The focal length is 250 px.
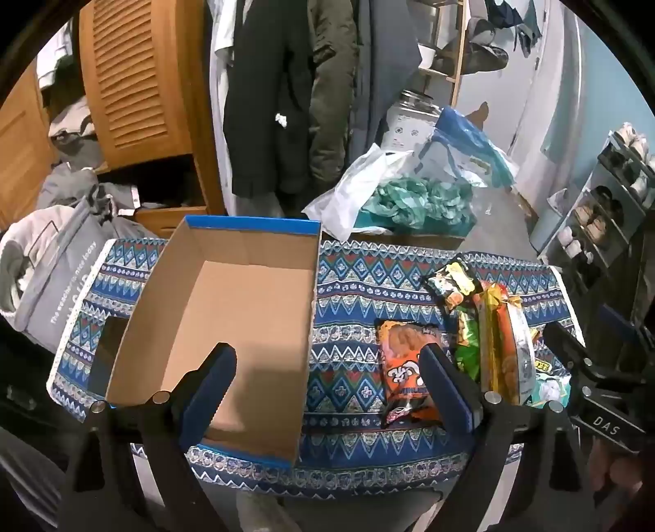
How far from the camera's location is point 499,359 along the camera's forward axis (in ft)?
0.869

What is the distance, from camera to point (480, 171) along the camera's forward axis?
0.465 m

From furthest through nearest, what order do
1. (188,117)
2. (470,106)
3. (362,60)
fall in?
(470,106) > (188,117) > (362,60)

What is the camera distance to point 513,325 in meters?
0.247

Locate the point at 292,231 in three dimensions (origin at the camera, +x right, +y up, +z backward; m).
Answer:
(-0.048, 0.064, -0.356)

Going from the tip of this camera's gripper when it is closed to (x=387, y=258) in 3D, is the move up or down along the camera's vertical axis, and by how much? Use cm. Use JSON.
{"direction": "up", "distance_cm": 6.5}

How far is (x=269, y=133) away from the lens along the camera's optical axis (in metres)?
0.512

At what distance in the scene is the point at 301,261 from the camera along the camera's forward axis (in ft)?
1.347

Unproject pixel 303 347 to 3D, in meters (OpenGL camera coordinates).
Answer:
(-0.032, -0.103, -0.349)

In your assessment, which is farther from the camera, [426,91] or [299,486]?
[426,91]

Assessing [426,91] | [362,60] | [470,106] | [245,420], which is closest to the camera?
[245,420]

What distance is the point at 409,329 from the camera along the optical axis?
1.083 feet

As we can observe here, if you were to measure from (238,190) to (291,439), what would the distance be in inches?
21.97

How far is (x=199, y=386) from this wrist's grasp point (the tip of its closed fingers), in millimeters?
73

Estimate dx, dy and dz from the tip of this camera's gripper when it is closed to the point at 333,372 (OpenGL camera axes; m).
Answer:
(0.010, -0.093, -0.184)

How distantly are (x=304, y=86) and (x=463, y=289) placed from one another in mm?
537

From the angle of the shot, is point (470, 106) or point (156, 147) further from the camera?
point (470, 106)

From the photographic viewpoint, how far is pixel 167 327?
316 mm

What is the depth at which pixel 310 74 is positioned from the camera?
42.8 centimetres

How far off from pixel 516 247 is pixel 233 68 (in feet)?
4.800

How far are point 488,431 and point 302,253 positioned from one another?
364 mm

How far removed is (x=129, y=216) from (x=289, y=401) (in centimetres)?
91.9

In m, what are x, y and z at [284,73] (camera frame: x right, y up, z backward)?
(-0.094, 0.458, -0.428)

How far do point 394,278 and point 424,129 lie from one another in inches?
21.34

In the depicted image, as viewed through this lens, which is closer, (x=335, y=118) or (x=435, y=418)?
(x=435, y=418)

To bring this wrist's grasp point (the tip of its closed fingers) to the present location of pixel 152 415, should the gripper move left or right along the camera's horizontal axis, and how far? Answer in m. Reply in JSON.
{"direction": "left", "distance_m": 0.055}

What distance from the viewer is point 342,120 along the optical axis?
463 mm
